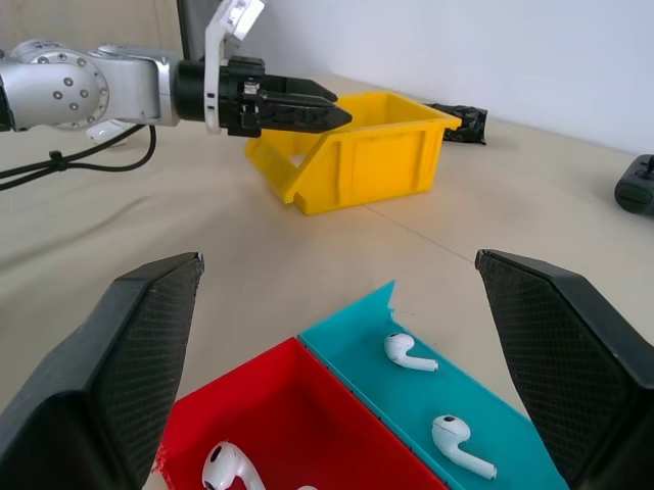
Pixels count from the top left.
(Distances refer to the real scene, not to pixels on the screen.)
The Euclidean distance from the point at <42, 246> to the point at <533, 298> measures 0.41 meters.
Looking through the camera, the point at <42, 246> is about 0.36 meters away.
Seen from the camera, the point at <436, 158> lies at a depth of 0.43 meters.
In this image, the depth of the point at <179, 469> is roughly 0.20 meters.
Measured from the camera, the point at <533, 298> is 0.08 meters away.
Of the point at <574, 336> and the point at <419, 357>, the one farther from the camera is the point at <419, 357>.
